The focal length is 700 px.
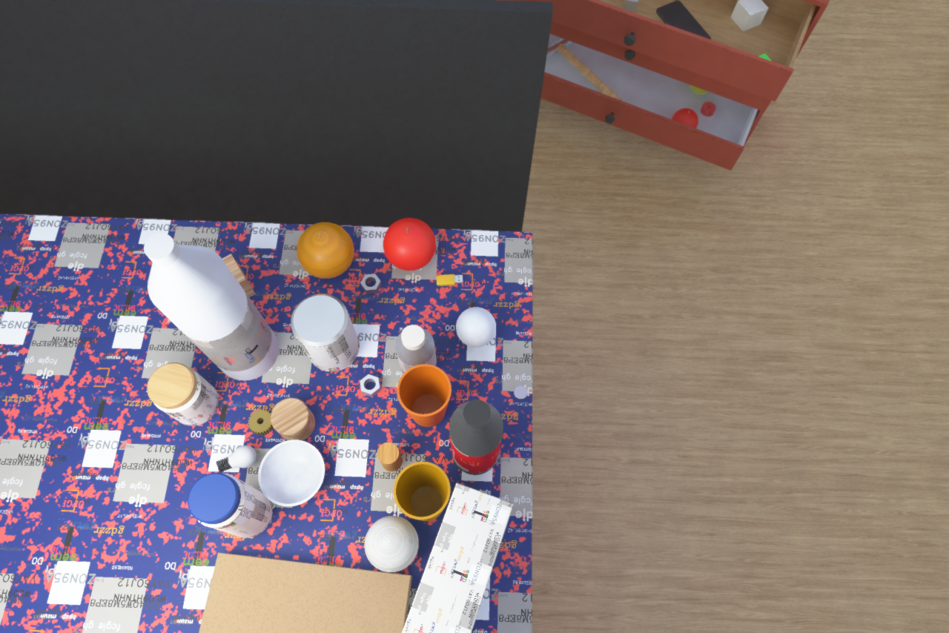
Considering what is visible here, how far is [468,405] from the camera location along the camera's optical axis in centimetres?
76.0

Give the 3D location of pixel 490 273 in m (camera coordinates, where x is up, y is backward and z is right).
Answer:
(0.065, -1.046, 0.024)

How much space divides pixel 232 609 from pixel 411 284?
0.491m

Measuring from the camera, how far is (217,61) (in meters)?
1.085

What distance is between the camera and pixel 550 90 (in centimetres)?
197.9

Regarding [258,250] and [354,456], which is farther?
[258,250]

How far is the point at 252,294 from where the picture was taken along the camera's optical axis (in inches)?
40.43

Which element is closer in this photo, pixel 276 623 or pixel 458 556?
pixel 458 556

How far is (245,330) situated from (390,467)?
252mm

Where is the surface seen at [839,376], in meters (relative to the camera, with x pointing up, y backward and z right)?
(-0.157, -1.829, 0.961)

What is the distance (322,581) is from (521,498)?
0.886 feet

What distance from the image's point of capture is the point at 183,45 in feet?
3.470

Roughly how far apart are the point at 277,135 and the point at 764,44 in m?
1.181

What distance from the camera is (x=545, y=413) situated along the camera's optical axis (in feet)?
5.849

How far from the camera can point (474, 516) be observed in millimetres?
695

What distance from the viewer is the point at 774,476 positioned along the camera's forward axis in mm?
1726

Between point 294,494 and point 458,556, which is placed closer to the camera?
point 458,556
